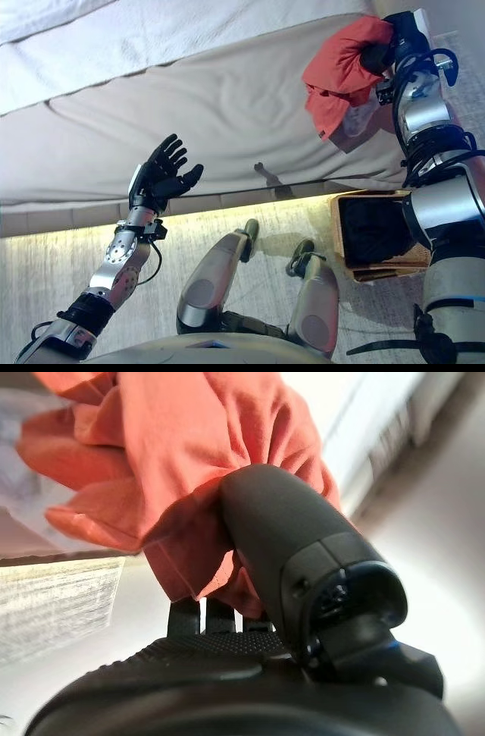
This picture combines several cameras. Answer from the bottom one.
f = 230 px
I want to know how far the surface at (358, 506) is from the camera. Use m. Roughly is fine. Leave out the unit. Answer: 1.7
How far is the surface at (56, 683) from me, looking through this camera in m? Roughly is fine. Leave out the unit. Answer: 1.3
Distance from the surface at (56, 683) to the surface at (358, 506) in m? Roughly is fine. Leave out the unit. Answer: 2.2
